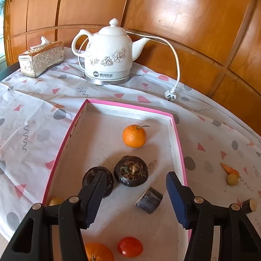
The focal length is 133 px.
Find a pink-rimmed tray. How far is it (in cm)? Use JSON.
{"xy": [176, 135], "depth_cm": 23.5}
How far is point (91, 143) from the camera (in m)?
0.217
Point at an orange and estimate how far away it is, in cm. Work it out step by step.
Location: (134, 136)
Edge pixels: (122, 134), (146, 137)
Apparent size = √((146 - 122)² + (137 - 134)²) = 24 px
Real size ≈ 4.0 cm
Depth = focal length · real size / apparent size = 133 · 4.0 / 24 = 22.2 cm
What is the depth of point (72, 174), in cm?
17.5
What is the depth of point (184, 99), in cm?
39.4
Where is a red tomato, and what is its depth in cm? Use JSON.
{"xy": [130, 246], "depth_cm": 11.3}
